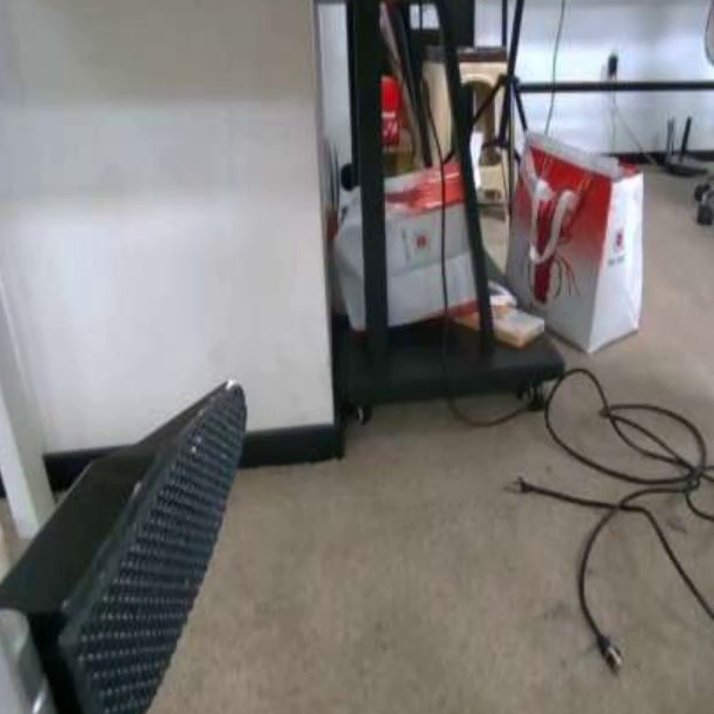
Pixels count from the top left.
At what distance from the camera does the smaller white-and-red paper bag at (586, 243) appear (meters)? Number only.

1.201

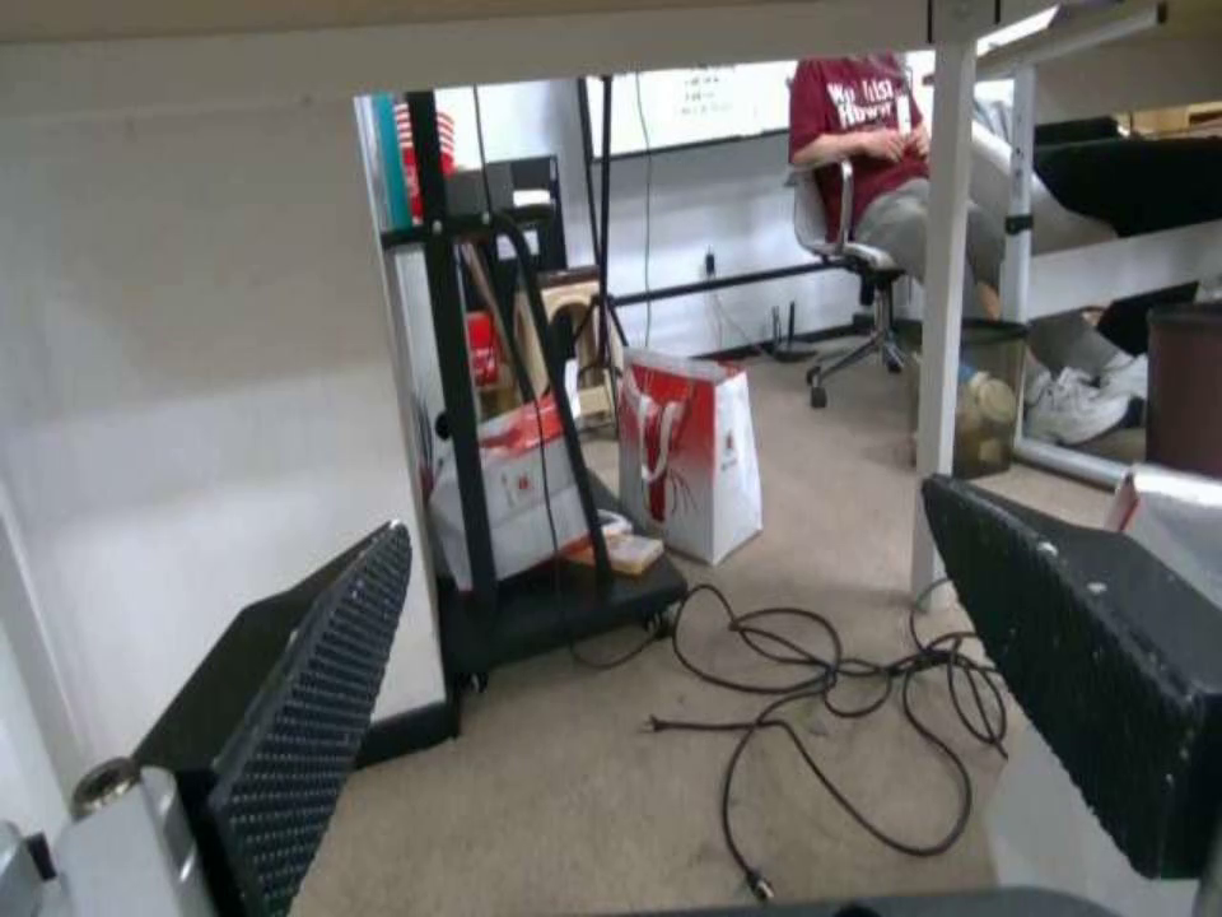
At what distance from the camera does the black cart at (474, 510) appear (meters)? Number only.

0.991

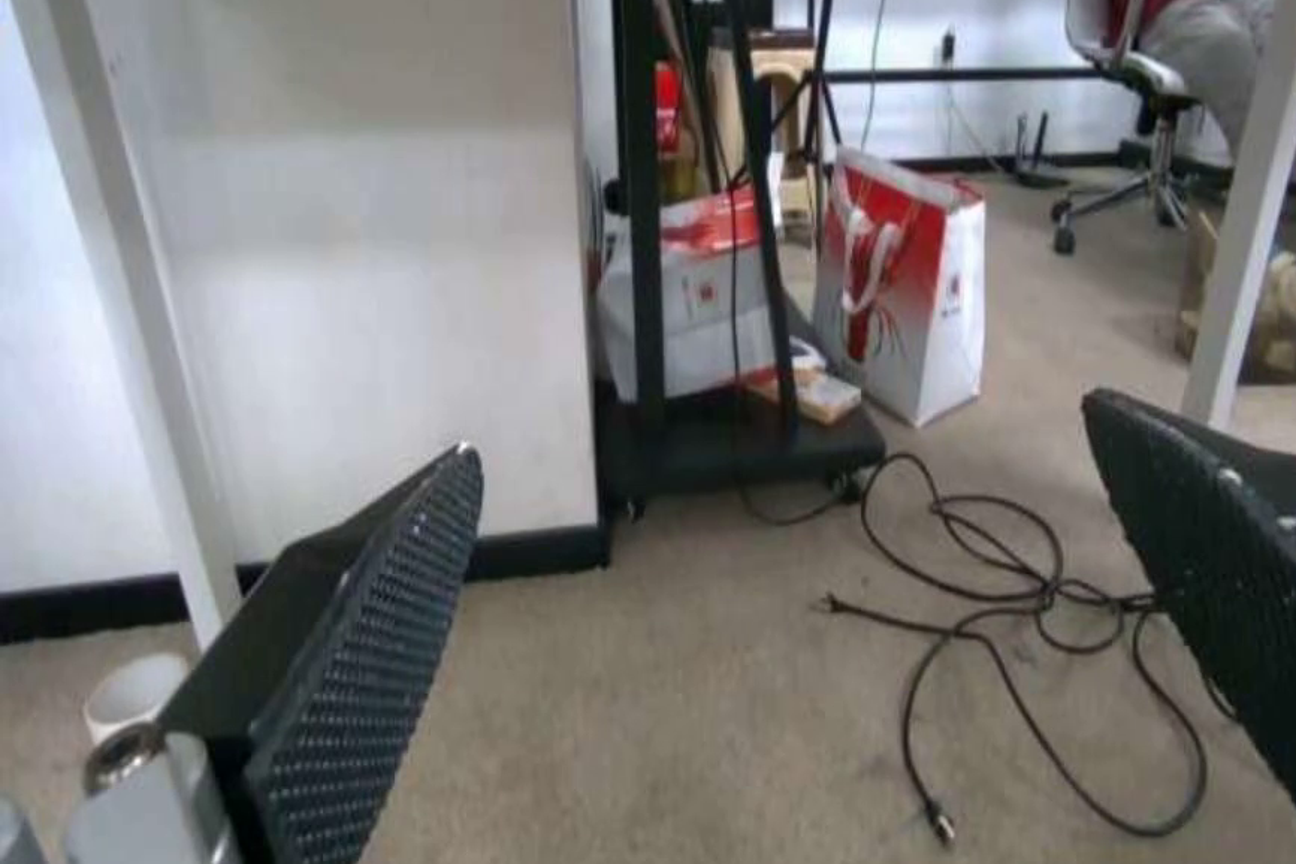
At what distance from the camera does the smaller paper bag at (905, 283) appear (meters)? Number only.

1.227

